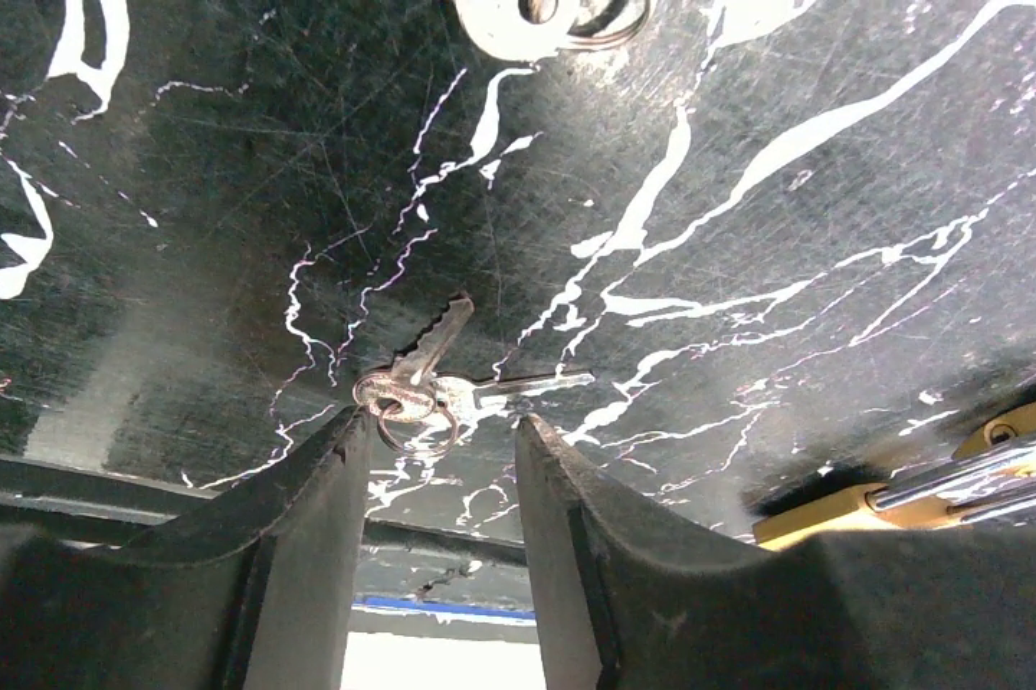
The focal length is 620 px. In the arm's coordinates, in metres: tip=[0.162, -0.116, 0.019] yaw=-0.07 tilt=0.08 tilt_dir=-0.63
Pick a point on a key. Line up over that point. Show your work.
Key: pixel (471, 398)
Going straight down, the gripper lands at: (437, 397)
Error right in the picture ≈ 0.008 m
Error up in the picture ≈ -0.002 m
Picture right, in the arm's axes = (cos(yaw), sin(yaw)) = (cos(-0.07), sin(-0.07)) = (0.998, -0.070)
Picture up, in the arm's axes = (-sin(yaw), cos(yaw)) = (0.070, 0.998)
Move = error right × picture right + error up × picture up = 0.008 × (0.998, -0.070) + (-0.002) × (0.070, 0.998) = (0.008, -0.003) m
Goal = tip + move = (0.162, -0.116) + (0.008, -0.003) = (0.170, -0.119) m
Length of the move = √(0.008² + (-0.003)²) = 0.009 m
Lined up already (within 0.02 m)? 0.009 < 0.02, so yes
